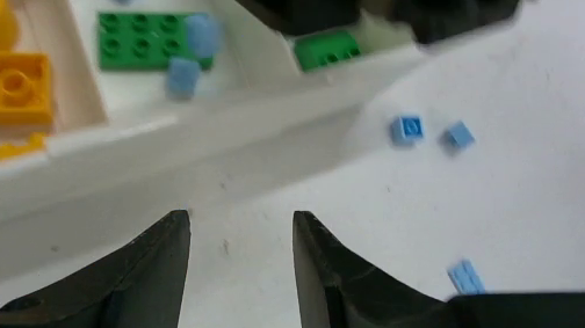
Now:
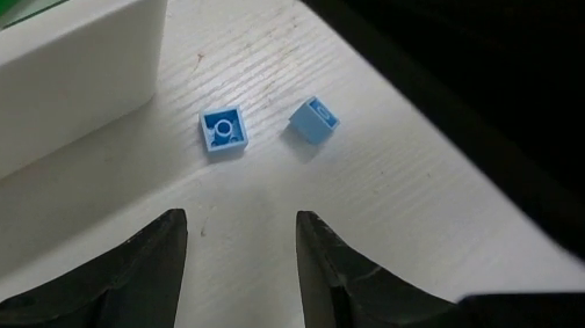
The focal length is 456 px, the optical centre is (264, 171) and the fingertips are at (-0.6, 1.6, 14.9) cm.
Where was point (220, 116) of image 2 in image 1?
[410, 120]
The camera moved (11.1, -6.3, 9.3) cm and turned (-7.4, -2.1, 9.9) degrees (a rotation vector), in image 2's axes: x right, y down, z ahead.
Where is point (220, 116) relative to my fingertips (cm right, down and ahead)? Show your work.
In image 1: (410, 120)
Lens distortion: small
Corrected for the turn = (410, 120) rotated by (7.4, 2.1, -9.9) degrees = (416, 31)
Shift in x = 416 - 220 = 196 px
Pixels from centre = 416 - 264 = 152 px
Depth = (focal length * move right - pixels from centre * move ahead) / shift = (456 * 11.1 - 152 * 9.3) / 196 = (5061.6 - 1413.6) / 196 = 3648 / 196 = 18.6 cm
Right of the camera = (x - centre x) * depth / focal length = (220 - 264) * 18.6 / 456 = -1.8 cm
Down from the camera = (y - centre y) * depth / focal length = (116 - 171) * 18.6 / 456 = -2.2 cm
Offset = (right, down, depth) - fingertips = (-1.8, -2.2, 18.6) - (-0.6, 1.6, 14.9) = (-1.2, -3.8, 3.7) cm
Between the fingers? no
